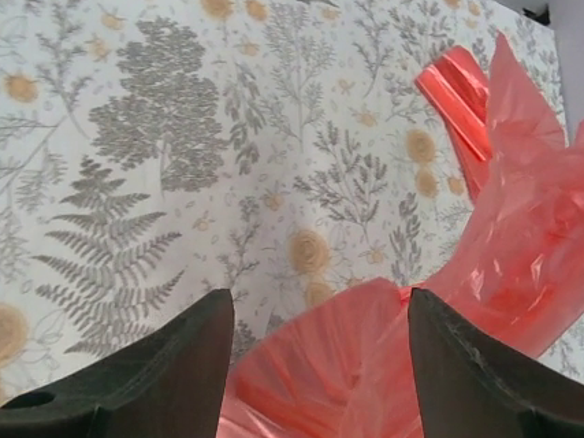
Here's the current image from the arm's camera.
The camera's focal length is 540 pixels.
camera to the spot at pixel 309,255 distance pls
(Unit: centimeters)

46.1 cm.

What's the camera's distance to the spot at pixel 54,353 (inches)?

14.1 in.

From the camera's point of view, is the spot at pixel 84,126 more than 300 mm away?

Yes.

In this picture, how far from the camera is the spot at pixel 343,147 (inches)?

20.1 in.

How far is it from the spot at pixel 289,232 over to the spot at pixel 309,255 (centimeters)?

2.7 cm.

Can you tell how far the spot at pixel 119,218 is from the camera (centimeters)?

40.2 cm.

